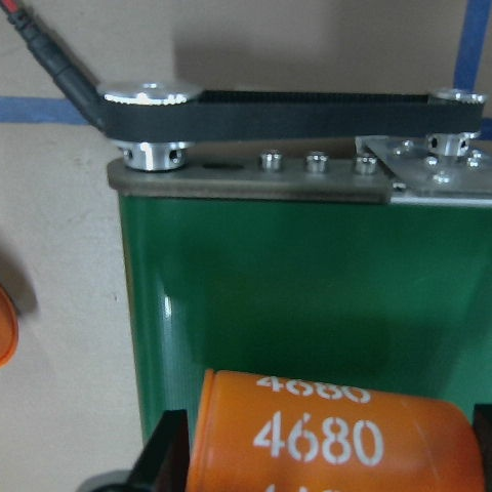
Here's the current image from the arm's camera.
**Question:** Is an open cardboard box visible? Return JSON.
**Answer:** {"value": false}

